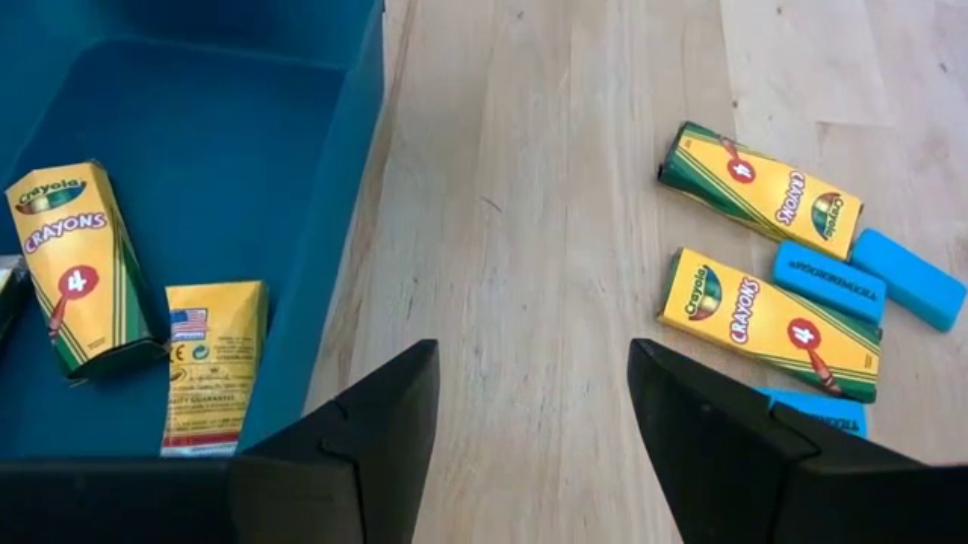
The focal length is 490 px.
[request] Could you estimate how far the blue eraser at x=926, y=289 is from the gripper's fingertips in each direction? Please give signed x, y, z in centimetres, where the axes are x right, y down, z forward.
[reply] (19.8, -1.2, 12.0)
